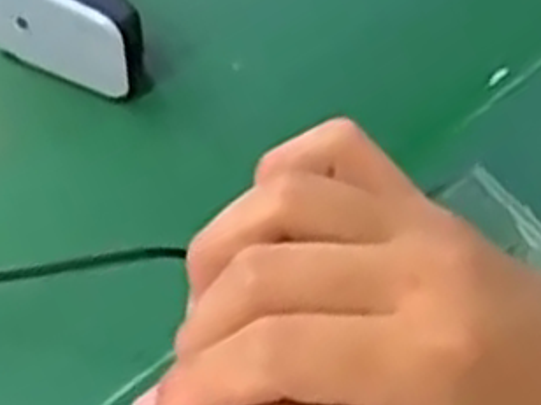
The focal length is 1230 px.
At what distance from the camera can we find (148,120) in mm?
488

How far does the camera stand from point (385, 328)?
0.996 feet

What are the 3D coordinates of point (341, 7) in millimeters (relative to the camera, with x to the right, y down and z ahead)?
(29, -80, 500)

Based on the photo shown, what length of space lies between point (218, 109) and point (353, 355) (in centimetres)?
20.2

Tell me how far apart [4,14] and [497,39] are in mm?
193

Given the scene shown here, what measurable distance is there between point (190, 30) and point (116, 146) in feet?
0.198

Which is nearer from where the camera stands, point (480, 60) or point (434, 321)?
point (434, 321)

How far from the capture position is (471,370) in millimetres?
301

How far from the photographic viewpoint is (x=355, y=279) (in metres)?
0.312

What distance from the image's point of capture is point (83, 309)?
455mm

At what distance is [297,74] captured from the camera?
49.0cm

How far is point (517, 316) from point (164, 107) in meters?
0.212

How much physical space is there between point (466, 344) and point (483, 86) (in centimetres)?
19.7

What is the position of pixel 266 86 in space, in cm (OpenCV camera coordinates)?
(-0.2, -4.6, 48.9)

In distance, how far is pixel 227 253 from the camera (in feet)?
1.075

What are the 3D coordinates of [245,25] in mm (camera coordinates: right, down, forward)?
(-10, -73, 505)

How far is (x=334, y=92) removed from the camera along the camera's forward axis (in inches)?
19.13

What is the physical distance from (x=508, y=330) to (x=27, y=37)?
257 mm

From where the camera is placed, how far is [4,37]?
499 mm

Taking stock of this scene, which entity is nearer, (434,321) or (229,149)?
(434,321)
